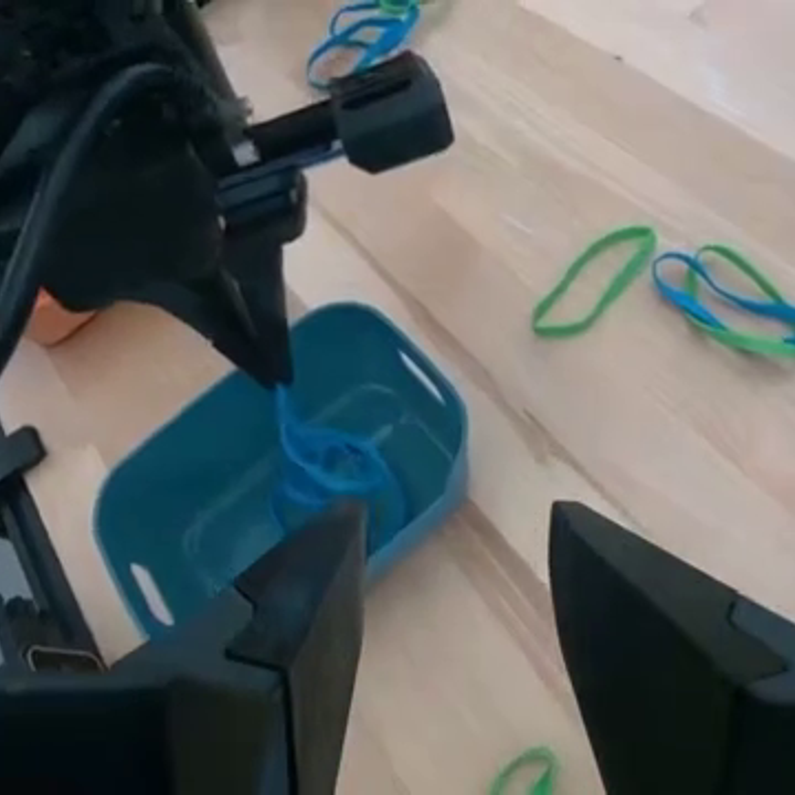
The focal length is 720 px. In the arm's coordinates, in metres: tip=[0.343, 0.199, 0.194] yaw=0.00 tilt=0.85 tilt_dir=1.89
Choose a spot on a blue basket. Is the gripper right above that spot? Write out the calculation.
Blue basket: pixel (327, 469)
Spot straight below the gripper: (592, 652)
Error right in the image ≈ -0.110 m
Error up in the image ≈ 0.084 m
Image right, in the arm's axes = (cos(yaw), sin(yaw)) = (cos(0.00), sin(0.00)) = (1.000, 0.000)
Image up, in the arm's axes = (-sin(yaw), cos(yaw)) = (0.000, 1.000)
Move = error right * image right + error up * image up = -0.110 * (1.000, 0.000) + 0.084 * (0.000, 1.000) = (-0.110, 0.084) m
Target = tip + move = (0.343, 0.199) + (-0.110, 0.084) = (0.233, 0.283) m
Length of the move = sqrt((-0.110)^2 + 0.084^2) = 0.138 m
Lined up (within 0.02 m)? 0.138 >= 0.02, so no
